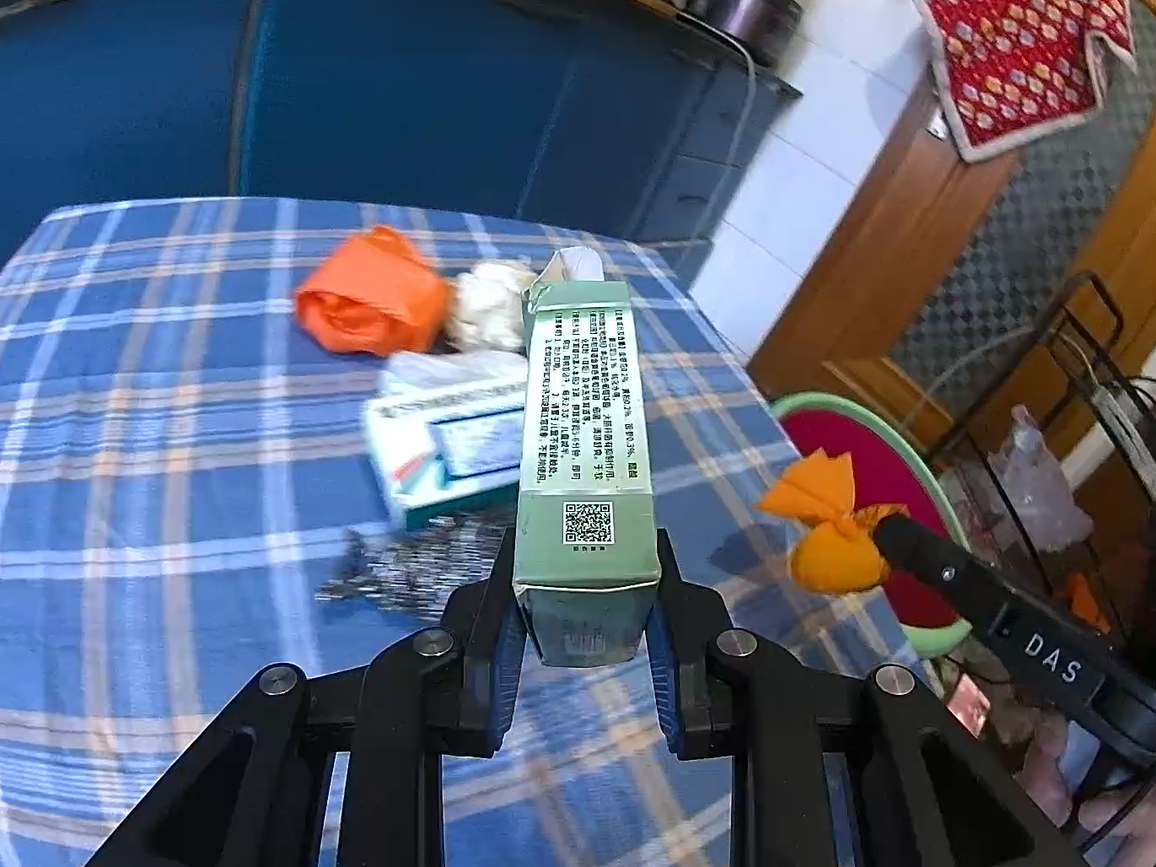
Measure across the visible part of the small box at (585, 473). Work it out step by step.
Actual span ≈ 2.4 cm
Edges: (522, 473), (649, 473)
Apparent span = 649 - 522 = 127 px
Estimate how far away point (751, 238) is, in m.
1.349
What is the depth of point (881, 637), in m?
0.233
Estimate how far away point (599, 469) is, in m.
0.099
